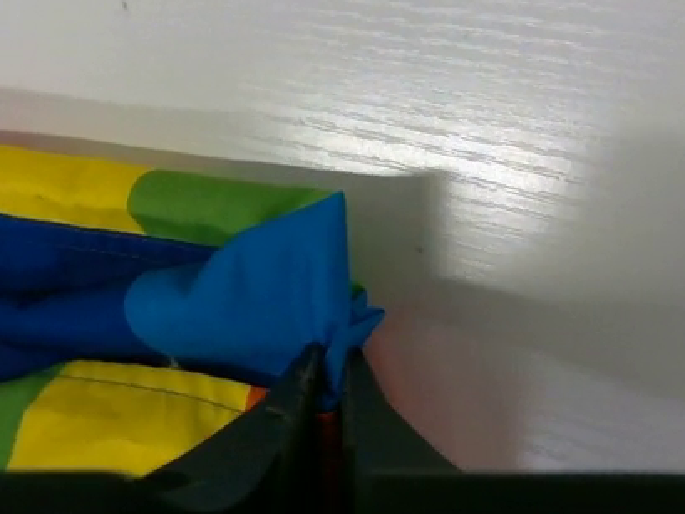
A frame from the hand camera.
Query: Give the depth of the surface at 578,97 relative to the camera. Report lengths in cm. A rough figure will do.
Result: The camera sees the surface at 578,97 at a depth of 14 centimeters.
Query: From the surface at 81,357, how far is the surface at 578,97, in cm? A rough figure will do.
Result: Measured in 3D, the distance from the surface at 81,357 to the surface at 578,97 is 15 centimeters.
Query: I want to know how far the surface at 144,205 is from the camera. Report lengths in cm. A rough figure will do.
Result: The scene depth at the surface at 144,205 is 18 centimeters.
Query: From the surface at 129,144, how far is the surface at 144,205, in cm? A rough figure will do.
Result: The surface at 129,144 and the surface at 144,205 are 3 centimeters apart.
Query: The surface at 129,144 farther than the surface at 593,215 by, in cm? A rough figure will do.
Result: Taking the surface at 593,215 as the reference, the surface at 129,144 is farther away by 6 centimeters.
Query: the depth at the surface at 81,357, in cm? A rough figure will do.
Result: The surface at 81,357 has a depth from the camera of 19 centimeters.
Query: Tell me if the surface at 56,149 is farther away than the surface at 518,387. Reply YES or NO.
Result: YES.
